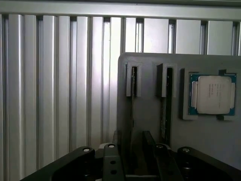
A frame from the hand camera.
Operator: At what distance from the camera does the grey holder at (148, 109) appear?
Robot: 17.3 centimetres
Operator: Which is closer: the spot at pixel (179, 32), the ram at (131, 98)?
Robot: The ram at (131, 98)
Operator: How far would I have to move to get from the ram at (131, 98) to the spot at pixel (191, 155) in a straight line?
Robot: 7.6 centimetres
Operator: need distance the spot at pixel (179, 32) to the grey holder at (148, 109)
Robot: 9.9 centimetres
